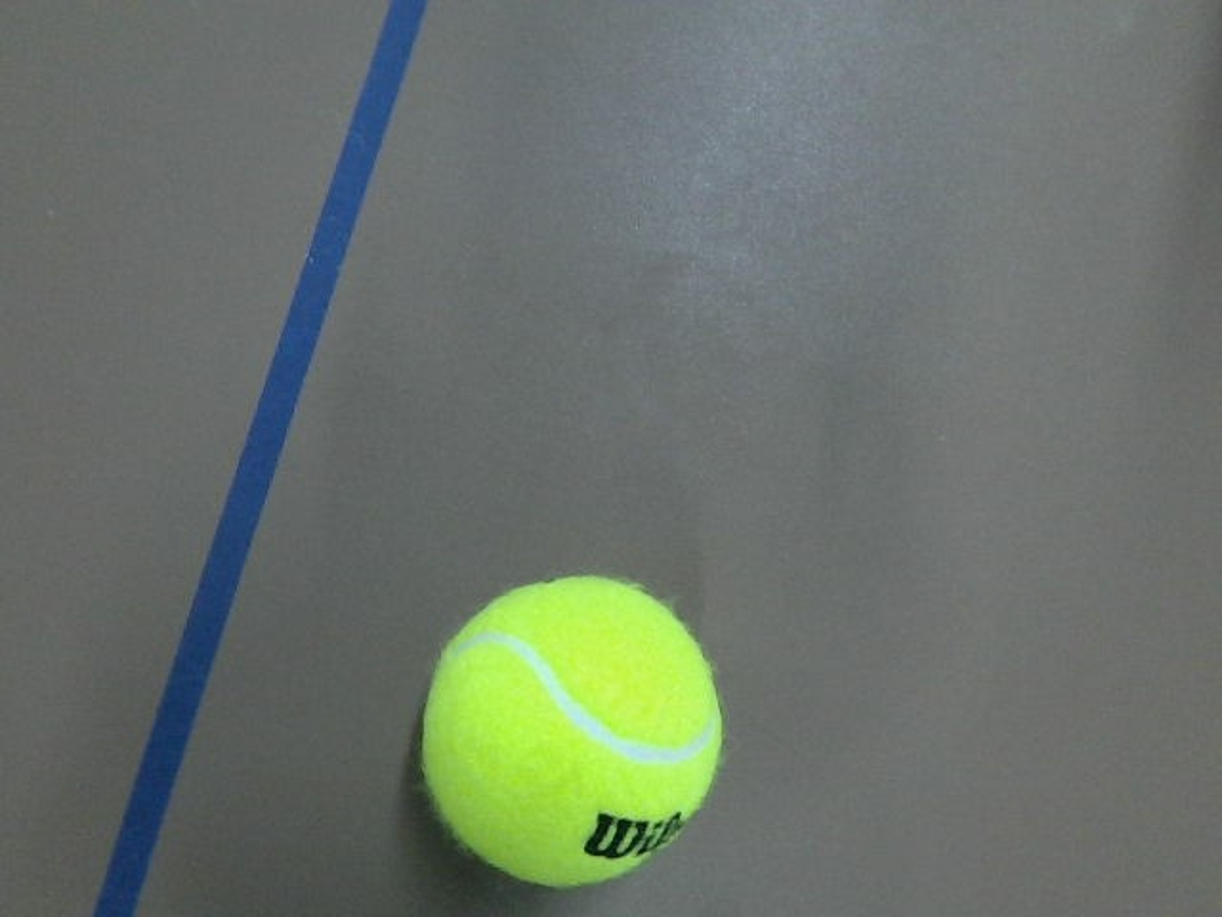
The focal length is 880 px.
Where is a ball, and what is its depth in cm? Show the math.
Position in the image: (569, 746)
Endpoints: (422, 731), (720, 731)
Size in the image = 720 - 422 = 298 px
Real size: about 6.5 cm
Distance = focal length * real size / size in the image = 880 * 6.5 / 298 = 19.2 cm
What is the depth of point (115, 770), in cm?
23.1
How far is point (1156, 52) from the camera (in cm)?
26.2
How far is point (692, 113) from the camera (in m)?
0.25
